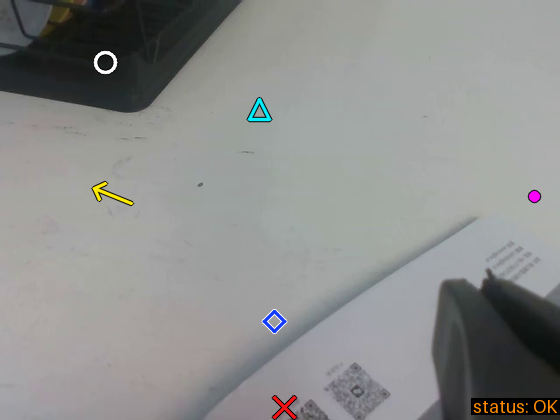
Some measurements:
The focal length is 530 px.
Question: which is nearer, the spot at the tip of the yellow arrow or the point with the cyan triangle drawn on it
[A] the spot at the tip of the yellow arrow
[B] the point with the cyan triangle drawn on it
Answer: [A] the spot at the tip of the yellow arrow

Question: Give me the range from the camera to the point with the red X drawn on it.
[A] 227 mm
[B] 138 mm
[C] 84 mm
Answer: [A] 227 mm

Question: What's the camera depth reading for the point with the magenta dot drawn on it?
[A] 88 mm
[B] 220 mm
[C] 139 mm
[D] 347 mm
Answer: [D] 347 mm

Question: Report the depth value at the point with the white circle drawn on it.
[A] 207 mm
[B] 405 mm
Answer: [B] 405 mm

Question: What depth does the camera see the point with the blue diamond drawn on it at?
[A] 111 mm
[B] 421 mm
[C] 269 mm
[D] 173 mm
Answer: [C] 269 mm

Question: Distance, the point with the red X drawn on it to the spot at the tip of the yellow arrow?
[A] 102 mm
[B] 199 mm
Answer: [B] 199 mm

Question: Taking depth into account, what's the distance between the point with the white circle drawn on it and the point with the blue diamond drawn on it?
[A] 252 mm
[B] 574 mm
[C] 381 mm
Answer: [A] 252 mm

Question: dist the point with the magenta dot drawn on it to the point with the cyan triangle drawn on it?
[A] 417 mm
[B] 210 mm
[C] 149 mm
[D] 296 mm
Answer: [B] 210 mm

